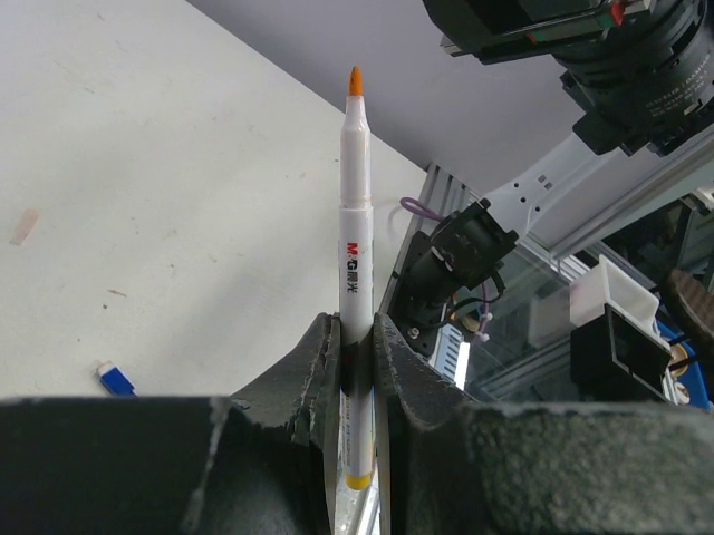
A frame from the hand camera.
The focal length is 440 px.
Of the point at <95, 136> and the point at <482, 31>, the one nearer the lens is the point at <482, 31>.
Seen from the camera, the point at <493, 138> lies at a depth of 0.736m.
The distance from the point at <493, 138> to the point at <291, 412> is 0.751m.
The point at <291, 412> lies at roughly 0.069m from the camera.
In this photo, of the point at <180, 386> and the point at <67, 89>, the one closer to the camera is the point at <180, 386>.
